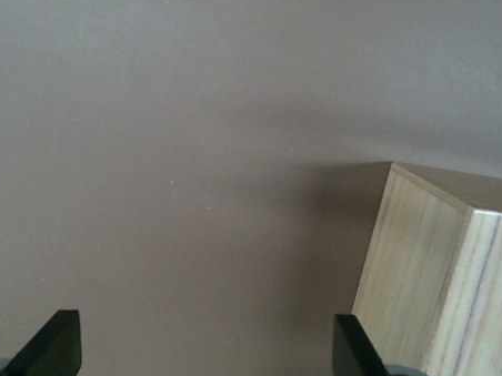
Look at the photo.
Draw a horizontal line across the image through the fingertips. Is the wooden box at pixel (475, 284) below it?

no

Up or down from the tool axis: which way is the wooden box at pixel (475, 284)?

down

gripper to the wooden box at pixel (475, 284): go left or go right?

right

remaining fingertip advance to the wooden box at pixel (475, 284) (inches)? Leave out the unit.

10.7

